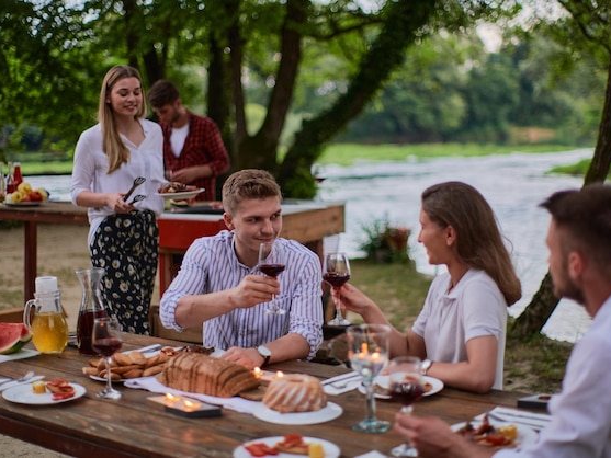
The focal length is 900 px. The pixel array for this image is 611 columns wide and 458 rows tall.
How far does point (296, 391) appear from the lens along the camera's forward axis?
2.53 meters

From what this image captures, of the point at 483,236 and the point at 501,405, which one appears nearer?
the point at 501,405

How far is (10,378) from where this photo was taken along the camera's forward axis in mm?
3013

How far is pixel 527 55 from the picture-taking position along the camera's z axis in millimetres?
12560

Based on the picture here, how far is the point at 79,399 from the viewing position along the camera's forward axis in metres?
2.72

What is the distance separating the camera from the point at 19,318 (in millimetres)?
6402

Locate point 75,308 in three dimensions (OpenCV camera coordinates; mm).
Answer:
(-2298, 794, 9000)

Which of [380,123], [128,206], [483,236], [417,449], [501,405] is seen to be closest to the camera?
[417,449]

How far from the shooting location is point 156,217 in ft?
18.3

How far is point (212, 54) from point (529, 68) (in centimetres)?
4174

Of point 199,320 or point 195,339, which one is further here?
point 195,339

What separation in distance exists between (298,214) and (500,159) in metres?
44.4

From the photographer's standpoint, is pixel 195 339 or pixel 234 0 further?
pixel 234 0

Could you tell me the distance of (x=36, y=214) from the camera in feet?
21.3

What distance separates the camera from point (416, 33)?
12523mm

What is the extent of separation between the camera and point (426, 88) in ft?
184

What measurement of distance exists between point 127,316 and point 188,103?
12.6 meters

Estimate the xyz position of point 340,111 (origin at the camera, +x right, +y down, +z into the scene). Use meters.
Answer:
(0.53, -1.77, 13.45)

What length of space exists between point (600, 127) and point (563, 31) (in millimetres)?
2131

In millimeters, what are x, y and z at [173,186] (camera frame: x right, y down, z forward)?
(-887, -285, 6070)

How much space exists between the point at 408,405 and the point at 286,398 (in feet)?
1.30

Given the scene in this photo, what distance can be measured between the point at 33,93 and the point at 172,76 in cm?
440

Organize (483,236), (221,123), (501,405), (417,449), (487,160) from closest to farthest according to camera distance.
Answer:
(417,449) < (501,405) < (483,236) < (221,123) < (487,160)
